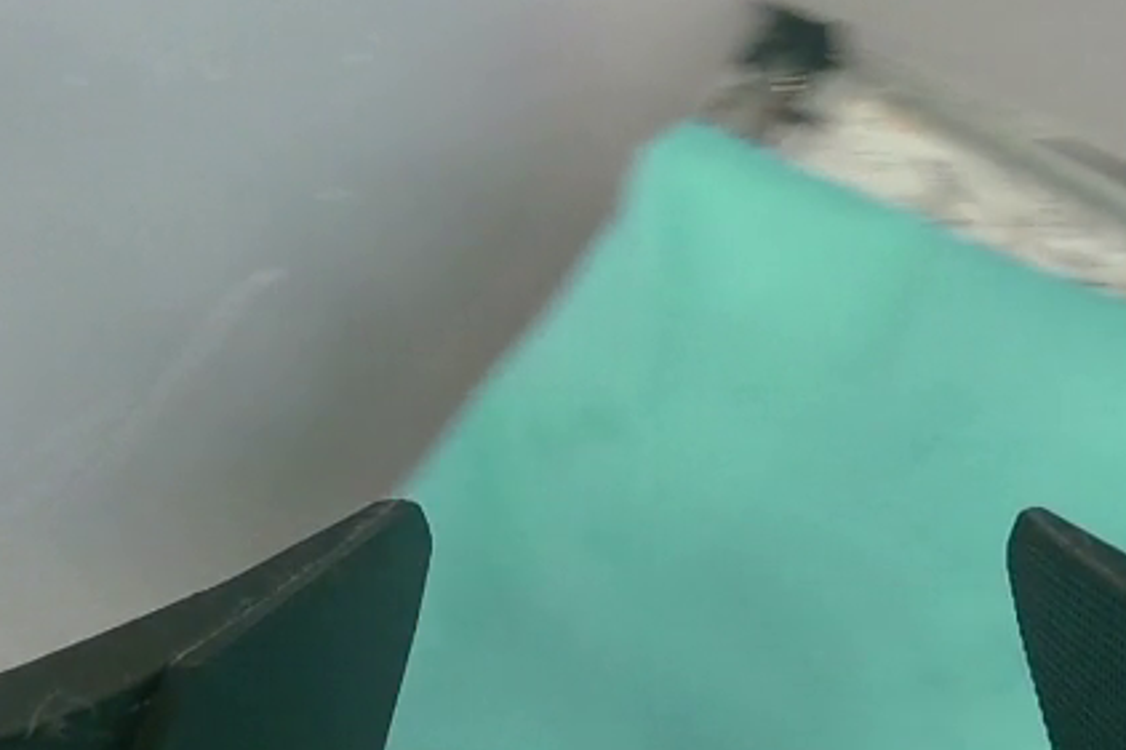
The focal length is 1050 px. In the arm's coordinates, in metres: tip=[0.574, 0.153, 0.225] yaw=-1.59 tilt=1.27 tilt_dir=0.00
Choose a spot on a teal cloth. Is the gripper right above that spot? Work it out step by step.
Teal cloth: at (719, 721)
Where the gripper would land: (738, 667)
Error right in the image ≈ -0.005 m
Error up in the image ≈ -0.013 m
Image right, in the arm's axes = (cos(yaw), sin(yaw)) = (cos(-1.59), sin(-1.59)) = (-0.019, -1.000)
Image up, in the arm's axes = (-sin(yaw), cos(yaw)) = (1.000, -0.019)
Move = error right × image right + error up × image up = -0.005 × (-0.019, -1.000) + (-0.013) × (1.000, -0.019) = (-0.013, 0.005) m
Goal = tip + move = (0.574, 0.153) + (-0.013, 0.005) = (0.561, 0.158) m
Length of the move = √((-0.013)² + 0.005²) = 0.014 m
Lined up (within 0.02 m)? 0.014 < 0.02, so yes
